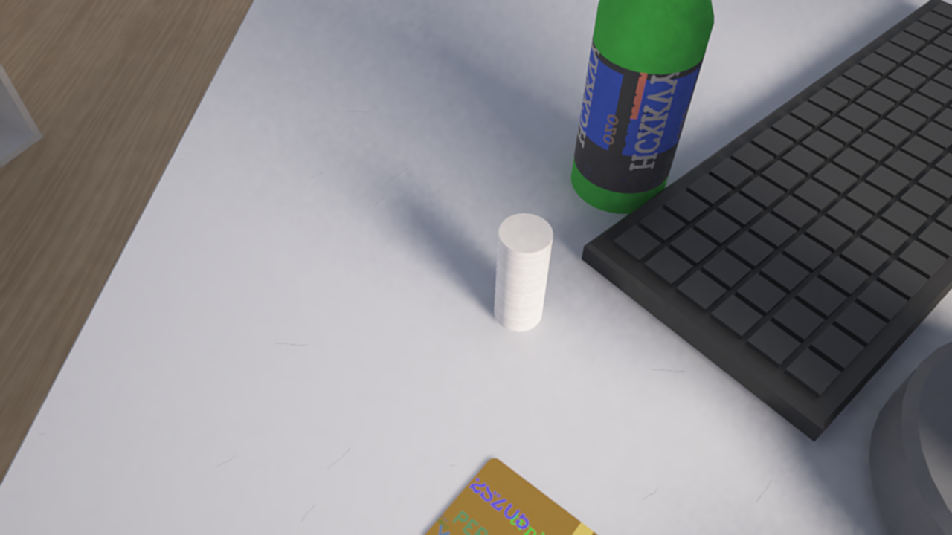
The physical width of the cylinder at [521, 270] comes out to 2.1 cm.
The distance from the camera to the cylinder at [521, 270] is 29.3 cm.
